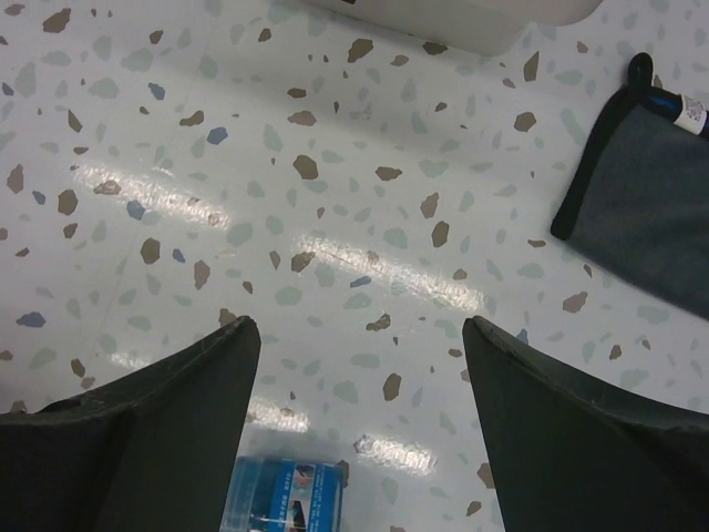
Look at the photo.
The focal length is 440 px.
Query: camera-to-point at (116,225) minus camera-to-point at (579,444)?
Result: That's about 24.7cm.
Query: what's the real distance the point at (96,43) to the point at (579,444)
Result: Somewhere around 40.3cm.
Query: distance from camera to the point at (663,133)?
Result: 33.4cm.
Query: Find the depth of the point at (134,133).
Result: The depth is 32.4cm.
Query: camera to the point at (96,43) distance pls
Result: Roughly 32.7cm from the viewpoint.
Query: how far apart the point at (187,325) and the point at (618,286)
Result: About 32.7cm.
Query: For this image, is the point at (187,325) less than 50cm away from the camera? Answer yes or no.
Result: Yes.
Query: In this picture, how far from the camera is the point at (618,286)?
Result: Its depth is about 33.5cm.
